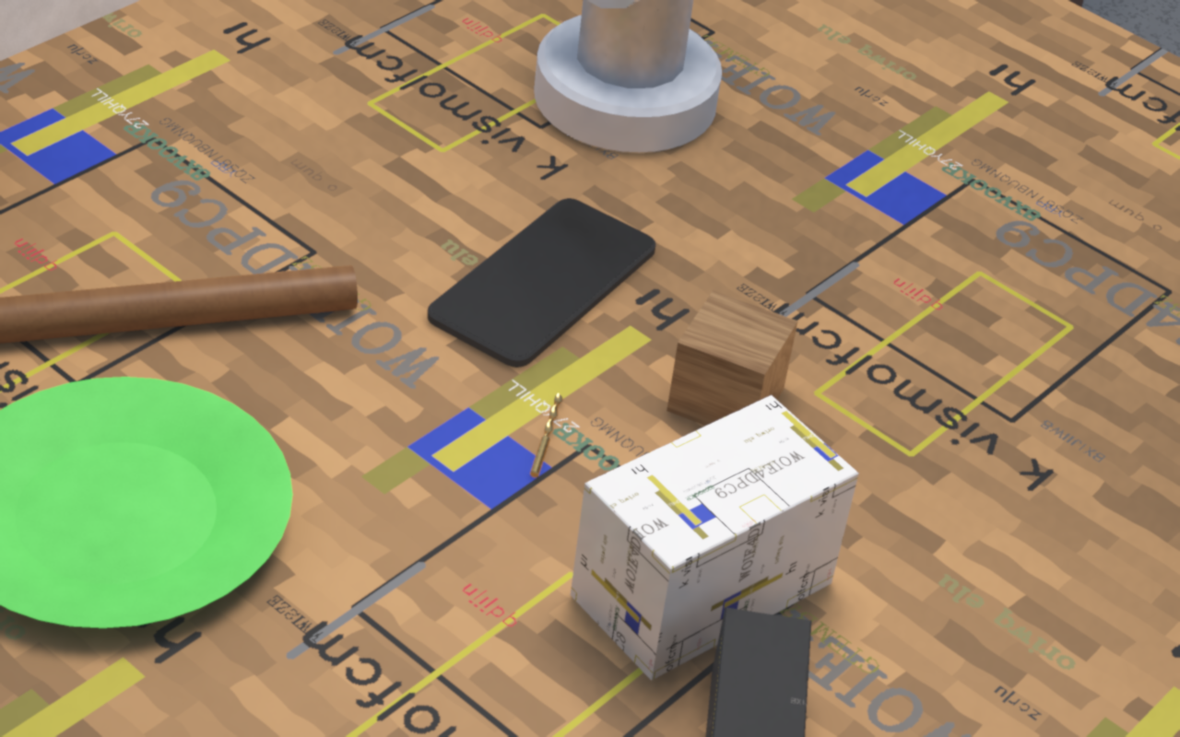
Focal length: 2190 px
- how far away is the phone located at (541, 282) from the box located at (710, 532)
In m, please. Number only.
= 0.28
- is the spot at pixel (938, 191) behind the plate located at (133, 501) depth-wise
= yes
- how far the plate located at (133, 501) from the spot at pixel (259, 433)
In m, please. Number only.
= 0.07
